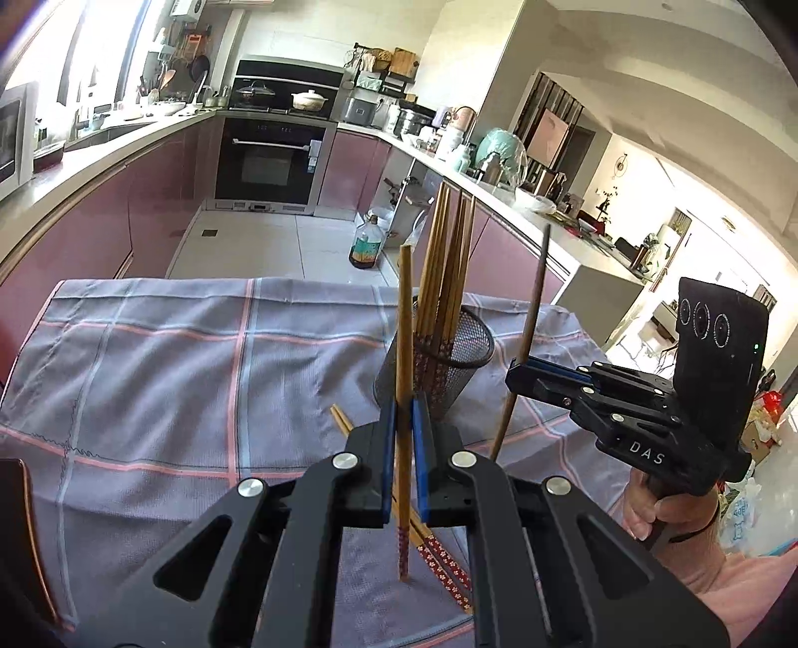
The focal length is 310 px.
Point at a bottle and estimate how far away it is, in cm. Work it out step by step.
Pixel: (369, 237)
Edge pixels: (358, 267), (376, 214)
Size in pixels = √((376 - 358)² + (267 - 214)²) = 56 px
Real size ≈ 35.2 cm
Depth = focal length × real size / size in pixels = 310 × 35.2 / 56 = 194.9 cm
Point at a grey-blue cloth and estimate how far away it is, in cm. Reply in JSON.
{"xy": [148, 395], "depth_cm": 19.7}
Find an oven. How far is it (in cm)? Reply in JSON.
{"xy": [270, 160], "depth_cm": 188.5}
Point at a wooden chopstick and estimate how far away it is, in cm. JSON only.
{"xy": [436, 557], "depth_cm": 18.6}
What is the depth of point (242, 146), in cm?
171.2
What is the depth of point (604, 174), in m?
3.56
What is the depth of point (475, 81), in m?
1.49
